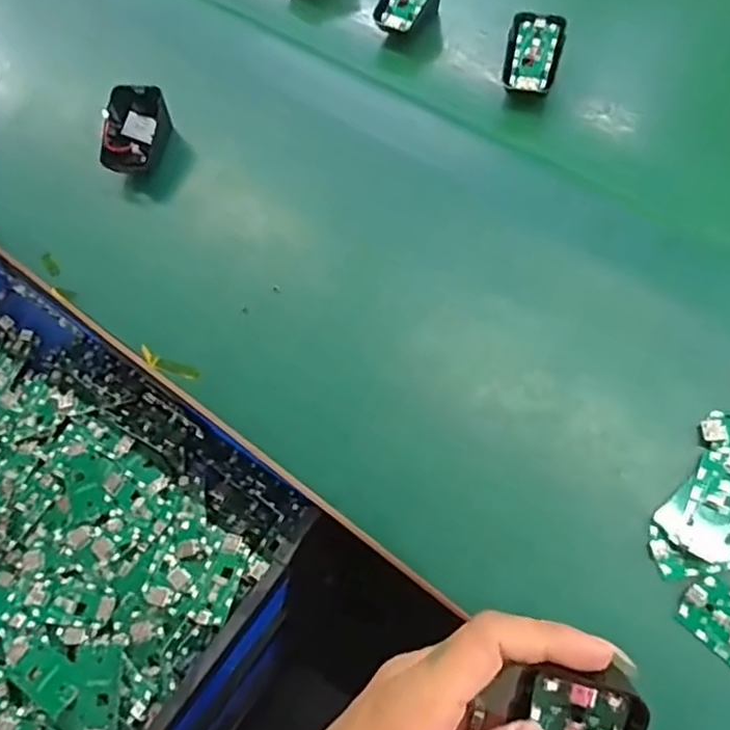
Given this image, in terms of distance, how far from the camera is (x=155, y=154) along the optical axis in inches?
20.28

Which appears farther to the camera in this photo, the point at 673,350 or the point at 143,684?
the point at 143,684

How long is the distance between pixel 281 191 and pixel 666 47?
749 millimetres

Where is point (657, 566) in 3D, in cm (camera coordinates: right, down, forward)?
(16.4, 11.3, 36.1)

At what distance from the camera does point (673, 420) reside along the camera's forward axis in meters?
0.392

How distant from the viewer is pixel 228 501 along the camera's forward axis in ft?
1.711

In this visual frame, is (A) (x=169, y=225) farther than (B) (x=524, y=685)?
Yes

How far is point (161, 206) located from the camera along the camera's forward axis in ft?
1.729

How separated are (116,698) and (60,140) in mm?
440

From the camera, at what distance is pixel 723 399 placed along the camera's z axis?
0.391 metres

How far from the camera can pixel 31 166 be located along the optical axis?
545 millimetres

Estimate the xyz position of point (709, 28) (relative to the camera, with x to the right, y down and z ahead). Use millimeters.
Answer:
(481, -469, 874)

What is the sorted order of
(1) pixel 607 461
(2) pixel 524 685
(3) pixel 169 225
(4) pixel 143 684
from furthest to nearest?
(3) pixel 169 225 → (4) pixel 143 684 → (1) pixel 607 461 → (2) pixel 524 685

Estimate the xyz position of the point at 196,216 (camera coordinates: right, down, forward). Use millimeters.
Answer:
(-131, -116, 507)

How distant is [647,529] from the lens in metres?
0.370

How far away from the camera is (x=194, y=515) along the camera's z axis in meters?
0.513

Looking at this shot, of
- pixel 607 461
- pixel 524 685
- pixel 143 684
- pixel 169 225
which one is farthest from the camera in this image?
pixel 169 225

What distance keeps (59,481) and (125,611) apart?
0.414ft

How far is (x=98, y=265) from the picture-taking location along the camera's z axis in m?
0.501

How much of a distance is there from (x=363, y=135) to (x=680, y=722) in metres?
0.438

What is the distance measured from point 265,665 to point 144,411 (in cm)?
23.3

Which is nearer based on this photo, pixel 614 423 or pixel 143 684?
pixel 614 423

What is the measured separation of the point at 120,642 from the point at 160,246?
0.292 meters
